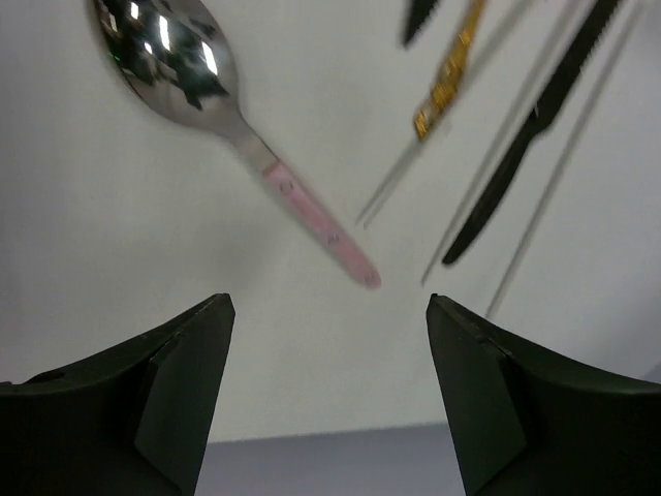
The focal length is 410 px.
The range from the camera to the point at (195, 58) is 15.7 cm.
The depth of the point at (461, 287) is 30.0 cm.
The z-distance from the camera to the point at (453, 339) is 11.5 cm.
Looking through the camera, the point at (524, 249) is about 29.0 cm away.
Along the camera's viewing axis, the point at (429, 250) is 26.6 cm out.
